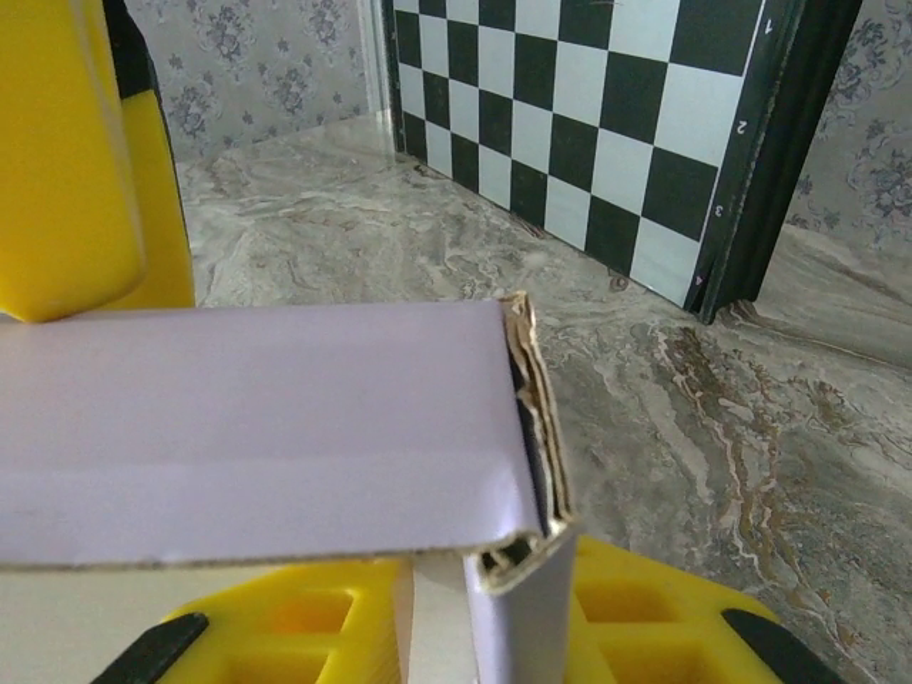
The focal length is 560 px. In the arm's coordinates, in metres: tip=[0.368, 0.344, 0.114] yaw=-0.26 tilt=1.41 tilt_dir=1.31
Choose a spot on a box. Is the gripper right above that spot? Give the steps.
Box: pixel (282, 433)
Spot straight below the gripper: (464, 553)
Error right in the image ≈ -0.015 m
Error up in the image ≈ -0.020 m (measured in the arm's xy plane; from this camera angle, the point appears above the landing spot)
Image right, in the arm's axes = (cos(yaw), sin(yaw)) = (cos(-0.26), sin(-0.26)) = (0.966, -0.257)
Image up, in the arm's axes = (-sin(yaw), cos(yaw)) = (0.257, 0.966)
Move = error right * image right + error up * image up = -0.015 * (0.966, -0.257) + (-0.020) * (0.257, 0.966) = (-0.020, -0.015) m
Goal = tip + move = (0.368, 0.344) + (-0.020, -0.015) = (0.348, 0.329) m
Length of the move = sqrt((-0.020)^2 + (-0.015)^2) = 0.025 m
Lined up (within 0.02 m)? 0.025 >= 0.02, so no
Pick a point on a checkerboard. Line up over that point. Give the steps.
Checkerboard: pixel (584, 114)
Spot straight below the gripper: (464, 553)
Error right in the image ≈ 0.074 m
Error up in the image ≈ 0.281 m
Image right, in the arm's axes = (cos(yaw), sin(yaw)) = (cos(-0.26), sin(-0.26)) = (0.966, -0.257)
Image up, in the arm's axes = (-sin(yaw), cos(yaw)) = (0.257, 0.966)
Move = error right * image right + error up * image up = 0.074 * (0.966, -0.257) + 0.281 * (0.257, 0.966) = (0.144, 0.252) m
Goal = tip + move = (0.368, 0.344) + (0.144, 0.252) = (0.512, 0.596) m
Length of the move = sqrt(0.144^2 + 0.252^2) = 0.290 m
Lined up to begin with (within 0.02 m)? 0.290 >= 0.02, so no
